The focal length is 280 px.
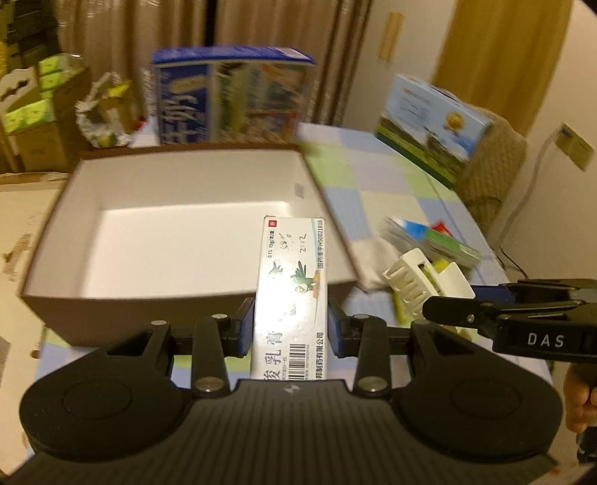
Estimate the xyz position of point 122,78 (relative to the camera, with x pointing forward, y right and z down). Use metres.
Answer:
(1.257, -1.024, -0.961)

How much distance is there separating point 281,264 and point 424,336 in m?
0.087

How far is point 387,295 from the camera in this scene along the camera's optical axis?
0.392 meters

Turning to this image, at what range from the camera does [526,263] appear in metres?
0.764

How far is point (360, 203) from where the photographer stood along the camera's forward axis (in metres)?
0.530

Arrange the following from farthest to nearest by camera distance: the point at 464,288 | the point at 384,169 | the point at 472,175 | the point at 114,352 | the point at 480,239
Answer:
the point at 472,175 > the point at 384,169 > the point at 480,239 > the point at 464,288 > the point at 114,352

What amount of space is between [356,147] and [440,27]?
1.611ft

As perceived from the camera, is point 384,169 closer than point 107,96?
Yes

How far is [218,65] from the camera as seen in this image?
372 mm

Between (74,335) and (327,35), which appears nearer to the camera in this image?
(74,335)

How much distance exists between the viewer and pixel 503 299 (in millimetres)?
158

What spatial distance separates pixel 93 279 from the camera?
12.56 inches

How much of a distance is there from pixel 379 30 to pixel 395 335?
1377mm

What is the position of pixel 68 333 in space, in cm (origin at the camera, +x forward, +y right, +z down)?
(22.4, -25.1, 10.9)

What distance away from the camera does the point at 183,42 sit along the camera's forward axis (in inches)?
45.68

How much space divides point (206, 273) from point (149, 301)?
163 millimetres

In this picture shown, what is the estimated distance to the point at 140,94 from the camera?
137.1 centimetres

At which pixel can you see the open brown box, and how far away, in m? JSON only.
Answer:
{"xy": [179, 231], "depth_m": 0.406}
